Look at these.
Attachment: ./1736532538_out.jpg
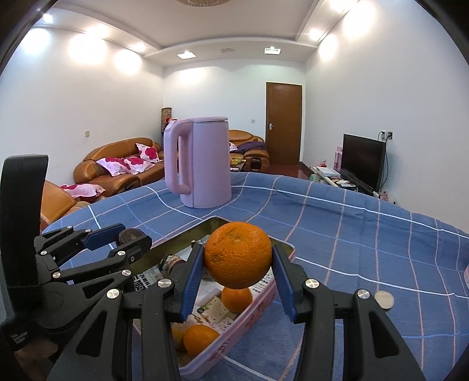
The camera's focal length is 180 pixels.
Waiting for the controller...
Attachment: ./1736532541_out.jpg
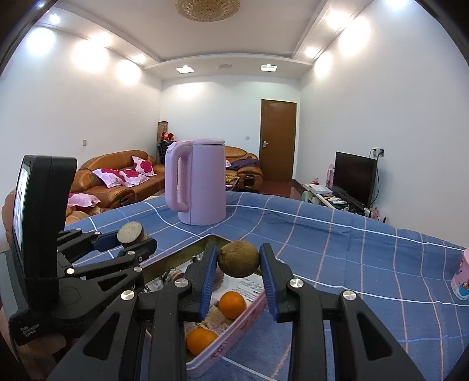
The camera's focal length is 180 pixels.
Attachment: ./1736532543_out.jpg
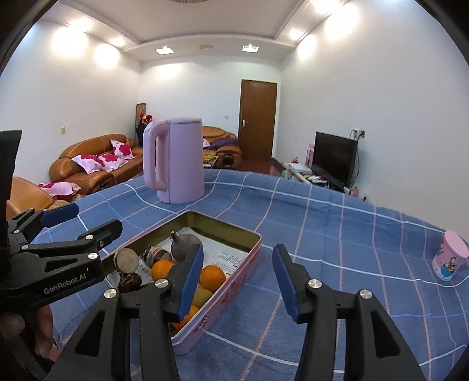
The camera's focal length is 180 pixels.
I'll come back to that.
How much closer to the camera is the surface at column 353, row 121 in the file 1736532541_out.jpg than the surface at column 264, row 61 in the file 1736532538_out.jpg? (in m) 1.67 m.
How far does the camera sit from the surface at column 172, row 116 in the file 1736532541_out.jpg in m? Roughly 4.00 m.
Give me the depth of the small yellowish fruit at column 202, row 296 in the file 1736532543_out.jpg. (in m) Roughly 0.19 m.
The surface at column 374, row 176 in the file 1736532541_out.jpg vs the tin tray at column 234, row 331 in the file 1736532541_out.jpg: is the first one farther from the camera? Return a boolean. True
